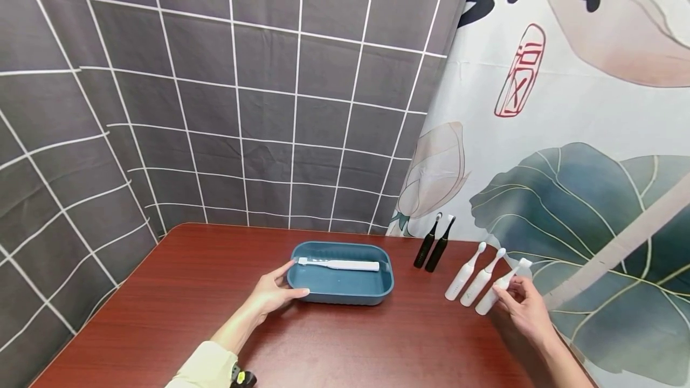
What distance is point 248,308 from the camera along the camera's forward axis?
434 millimetres

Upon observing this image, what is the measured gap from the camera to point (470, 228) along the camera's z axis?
774 mm

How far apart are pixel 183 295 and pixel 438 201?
26.99 inches

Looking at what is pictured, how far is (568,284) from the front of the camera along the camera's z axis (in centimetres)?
58.1

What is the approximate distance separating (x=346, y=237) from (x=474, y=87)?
55.3 cm

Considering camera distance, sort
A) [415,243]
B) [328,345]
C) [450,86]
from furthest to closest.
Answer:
[415,243], [450,86], [328,345]

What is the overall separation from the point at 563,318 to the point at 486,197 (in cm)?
35.2

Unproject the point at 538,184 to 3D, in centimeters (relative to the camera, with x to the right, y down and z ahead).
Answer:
(52.1, -2.7, 66.9)

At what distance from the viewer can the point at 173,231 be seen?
0.709 m

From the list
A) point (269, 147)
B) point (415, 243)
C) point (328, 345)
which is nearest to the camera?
point (328, 345)

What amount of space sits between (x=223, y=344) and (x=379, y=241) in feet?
1.655

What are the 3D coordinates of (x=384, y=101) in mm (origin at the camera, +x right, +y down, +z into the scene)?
(97, -230, 566)

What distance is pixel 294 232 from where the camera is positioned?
78.6cm

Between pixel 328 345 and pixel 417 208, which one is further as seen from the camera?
pixel 417 208

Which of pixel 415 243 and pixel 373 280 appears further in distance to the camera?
pixel 415 243

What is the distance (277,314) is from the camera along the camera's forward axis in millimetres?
550

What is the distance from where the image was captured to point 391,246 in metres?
0.769

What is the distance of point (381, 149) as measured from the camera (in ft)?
2.070

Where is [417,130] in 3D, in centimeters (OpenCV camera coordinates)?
(18.0, -16.8, 60.3)

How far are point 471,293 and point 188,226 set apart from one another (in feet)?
2.539

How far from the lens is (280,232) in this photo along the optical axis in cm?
78.0

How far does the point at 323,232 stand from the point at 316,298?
263 millimetres

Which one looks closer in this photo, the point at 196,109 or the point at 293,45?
the point at 293,45
